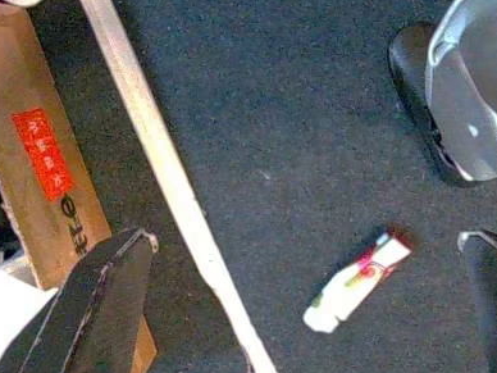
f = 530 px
3D dist the small bottle at (354,282) to the red label at (32,123): 15 inches
